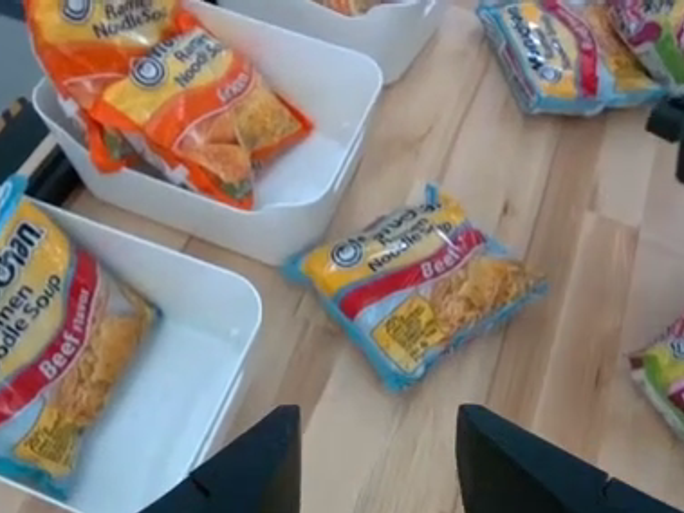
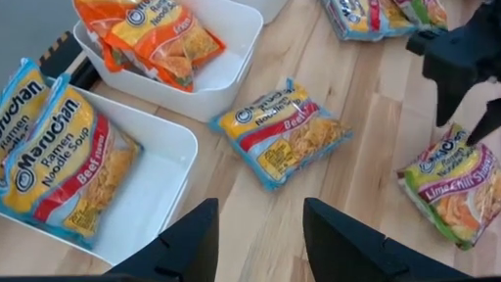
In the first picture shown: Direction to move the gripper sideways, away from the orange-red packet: right.
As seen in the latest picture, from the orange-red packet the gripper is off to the right.
